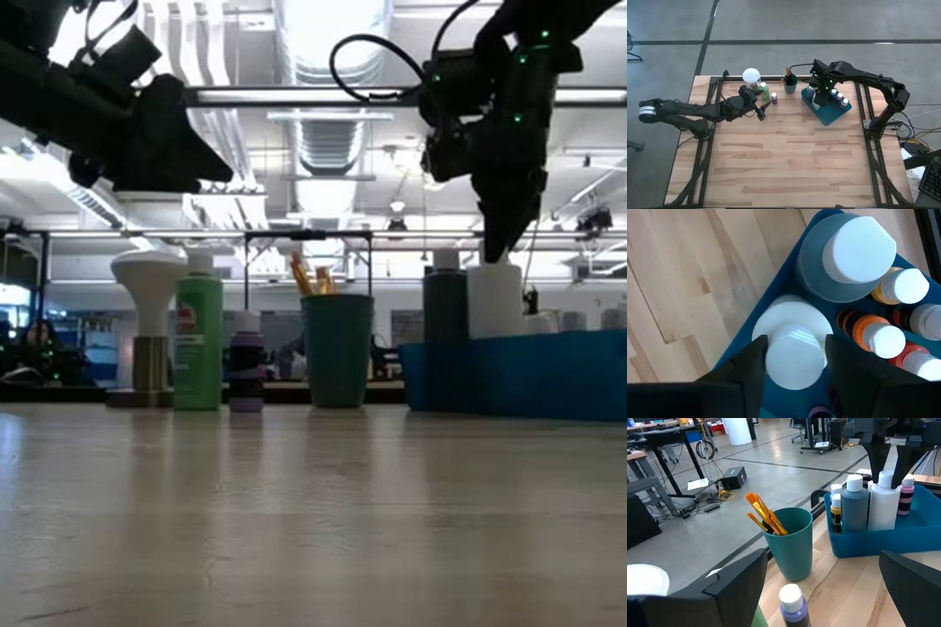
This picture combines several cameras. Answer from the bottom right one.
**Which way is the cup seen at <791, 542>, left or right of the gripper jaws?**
For the cup seen at <791, 542>, it's left.

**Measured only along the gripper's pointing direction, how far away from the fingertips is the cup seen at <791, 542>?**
162 mm forward.

